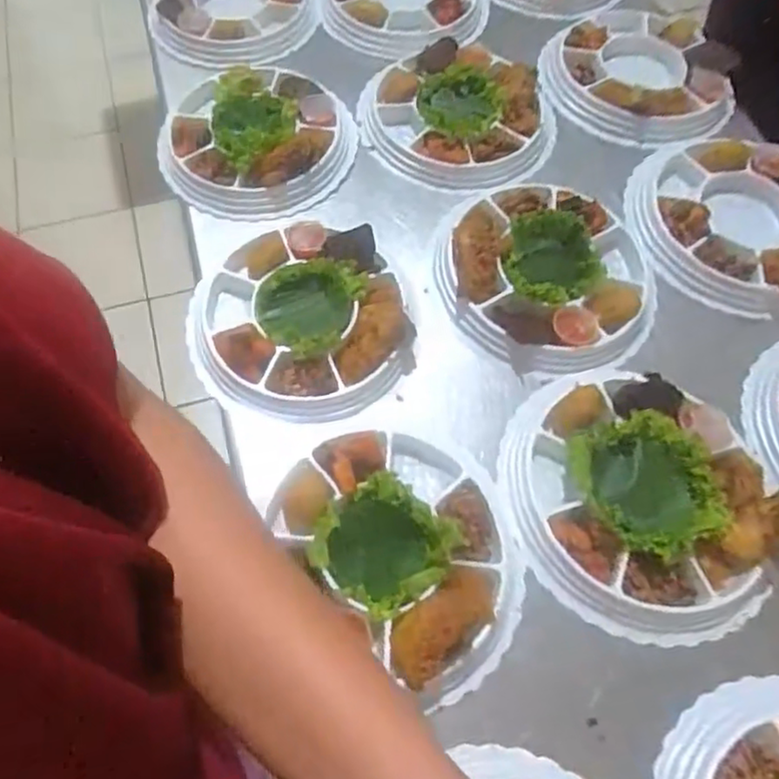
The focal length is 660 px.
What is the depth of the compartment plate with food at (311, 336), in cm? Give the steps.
Edges: (186, 320), (415, 320)
Actual size ≈ 22.1 cm
Apparent size = 415 − 186 = 229 px
Depth = focal length × actual size / apparent size = 660 × 22.1 / 229 = 63.7 cm
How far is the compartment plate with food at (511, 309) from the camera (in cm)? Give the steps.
Edges: (435, 281), (654, 281)
Actual size ≈ 22.3 cm
Apparent size = 654 − 435 = 219 px
Depth = focal length × actual size / apparent size = 660 × 22.3 / 219 = 67.2 cm
